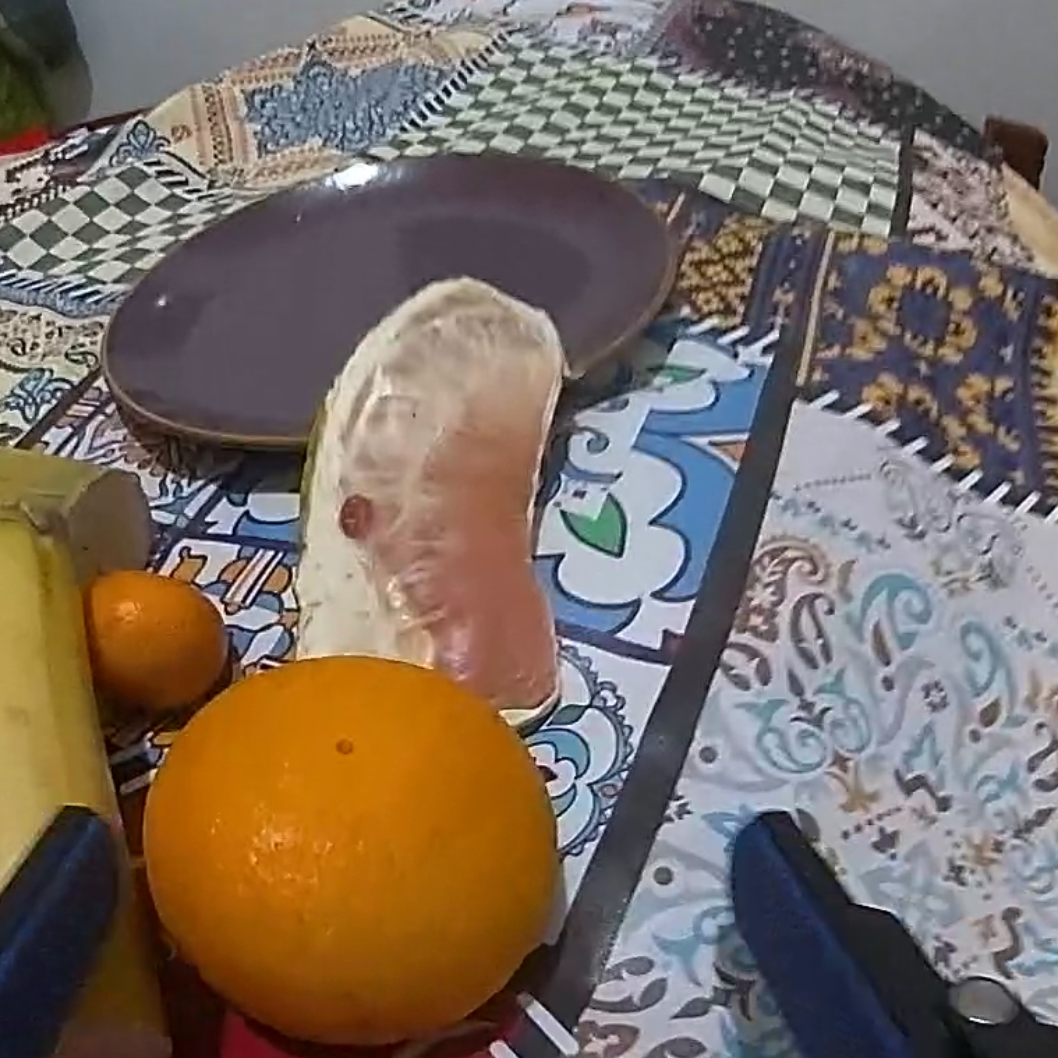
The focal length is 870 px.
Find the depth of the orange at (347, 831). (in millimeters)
It's roughly 110 mm from the lens.
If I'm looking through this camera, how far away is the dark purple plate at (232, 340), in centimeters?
Roughly 28.1 cm from the viewpoint.
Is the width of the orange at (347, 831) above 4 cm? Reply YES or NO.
YES.
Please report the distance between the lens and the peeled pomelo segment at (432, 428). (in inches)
Roughly 7.2 in from the viewpoint.
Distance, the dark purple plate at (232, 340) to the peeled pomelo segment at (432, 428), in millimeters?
Around 129 mm.
